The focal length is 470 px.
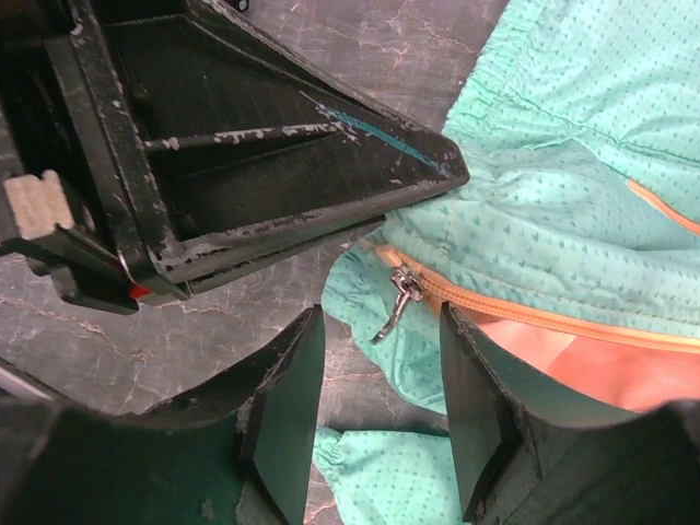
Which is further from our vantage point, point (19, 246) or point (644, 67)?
point (644, 67)

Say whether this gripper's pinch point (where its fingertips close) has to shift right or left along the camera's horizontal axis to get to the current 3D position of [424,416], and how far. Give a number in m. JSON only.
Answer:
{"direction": "right", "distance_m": 0.034}

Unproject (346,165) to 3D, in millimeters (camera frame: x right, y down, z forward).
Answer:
(-1, -24, 119)

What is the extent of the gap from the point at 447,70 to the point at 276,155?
0.772ft

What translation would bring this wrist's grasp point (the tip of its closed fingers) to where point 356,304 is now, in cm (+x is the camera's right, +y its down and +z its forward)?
(-0.7, 0.6, 11.0)

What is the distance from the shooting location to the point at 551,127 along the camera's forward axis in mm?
274

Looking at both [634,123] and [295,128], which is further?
[634,123]

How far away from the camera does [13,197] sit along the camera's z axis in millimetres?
73

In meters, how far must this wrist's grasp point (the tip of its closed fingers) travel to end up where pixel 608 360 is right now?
0.147

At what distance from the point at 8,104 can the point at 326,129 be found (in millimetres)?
62

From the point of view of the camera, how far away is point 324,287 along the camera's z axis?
294mm

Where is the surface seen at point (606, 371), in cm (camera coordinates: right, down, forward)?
(12.9, 5.5, 22.7)

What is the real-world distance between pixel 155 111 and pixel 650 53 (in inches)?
11.93

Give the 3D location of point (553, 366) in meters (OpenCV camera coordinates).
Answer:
(0.103, 0.053, 0.230)

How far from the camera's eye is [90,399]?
0.302 meters

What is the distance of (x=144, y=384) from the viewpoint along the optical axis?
0.299 m

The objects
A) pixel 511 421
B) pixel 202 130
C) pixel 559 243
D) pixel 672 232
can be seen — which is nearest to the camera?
pixel 511 421

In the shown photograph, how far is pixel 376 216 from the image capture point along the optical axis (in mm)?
128

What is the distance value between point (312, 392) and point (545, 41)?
278mm

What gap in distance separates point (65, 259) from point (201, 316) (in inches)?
8.73

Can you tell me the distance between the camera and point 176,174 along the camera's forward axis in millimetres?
106

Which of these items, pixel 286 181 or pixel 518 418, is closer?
pixel 518 418

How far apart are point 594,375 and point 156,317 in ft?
0.841

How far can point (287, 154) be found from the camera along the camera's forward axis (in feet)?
0.379

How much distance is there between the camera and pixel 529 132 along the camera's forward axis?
270mm

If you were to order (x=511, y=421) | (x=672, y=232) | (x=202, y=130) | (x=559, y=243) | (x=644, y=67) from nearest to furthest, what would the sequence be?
(x=511, y=421), (x=202, y=130), (x=559, y=243), (x=672, y=232), (x=644, y=67)

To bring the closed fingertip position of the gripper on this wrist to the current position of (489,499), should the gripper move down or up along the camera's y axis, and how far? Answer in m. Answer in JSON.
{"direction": "down", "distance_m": 0.018}
